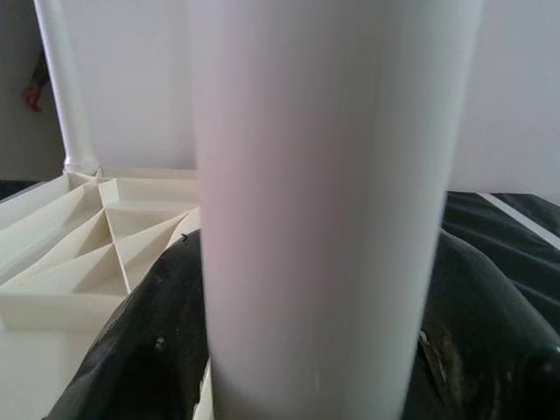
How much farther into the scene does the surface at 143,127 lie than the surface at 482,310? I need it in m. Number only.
0.507
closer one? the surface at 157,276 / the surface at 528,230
surface at 157,276
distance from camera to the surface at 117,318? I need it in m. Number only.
0.061
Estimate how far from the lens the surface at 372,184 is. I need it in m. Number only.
0.052
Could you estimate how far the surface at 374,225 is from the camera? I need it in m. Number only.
0.055
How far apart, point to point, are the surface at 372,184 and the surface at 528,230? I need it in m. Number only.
0.535
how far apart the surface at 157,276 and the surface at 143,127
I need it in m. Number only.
0.557
